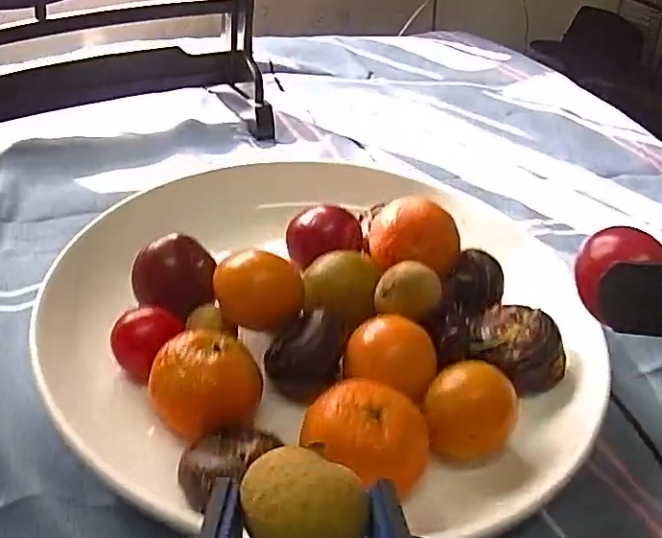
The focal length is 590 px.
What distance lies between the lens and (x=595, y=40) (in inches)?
48.87

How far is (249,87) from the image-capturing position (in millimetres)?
534

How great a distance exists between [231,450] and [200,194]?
7.32 inches

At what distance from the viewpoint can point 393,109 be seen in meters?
0.57

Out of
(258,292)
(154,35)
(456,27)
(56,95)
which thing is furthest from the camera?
(456,27)

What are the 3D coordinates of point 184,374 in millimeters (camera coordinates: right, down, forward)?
(-53, 38, 206)

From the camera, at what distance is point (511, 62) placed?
0.76 metres

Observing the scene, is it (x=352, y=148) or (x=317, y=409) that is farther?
(x=352, y=148)

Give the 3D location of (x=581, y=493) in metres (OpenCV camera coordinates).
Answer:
(0.107, 0.091, 0.219)

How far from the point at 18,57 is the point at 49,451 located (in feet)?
3.25

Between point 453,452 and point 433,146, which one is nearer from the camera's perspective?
point 453,452

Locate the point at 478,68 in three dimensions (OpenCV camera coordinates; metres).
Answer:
(0.194, -0.268, 0.734)

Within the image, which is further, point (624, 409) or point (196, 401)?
point (624, 409)

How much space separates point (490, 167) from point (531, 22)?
1135mm

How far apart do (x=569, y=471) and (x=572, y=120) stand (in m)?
0.52

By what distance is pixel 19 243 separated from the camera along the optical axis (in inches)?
12.93

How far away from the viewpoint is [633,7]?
4.465 ft

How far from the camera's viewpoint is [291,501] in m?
0.10

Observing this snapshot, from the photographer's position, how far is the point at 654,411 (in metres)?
0.25

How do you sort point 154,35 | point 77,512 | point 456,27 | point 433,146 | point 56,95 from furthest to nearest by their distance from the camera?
point 456,27 → point 154,35 → point 433,146 → point 56,95 → point 77,512

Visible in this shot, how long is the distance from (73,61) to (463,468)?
0.44 m

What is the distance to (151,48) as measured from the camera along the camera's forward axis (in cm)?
47.8

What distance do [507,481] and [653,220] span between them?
0.34m
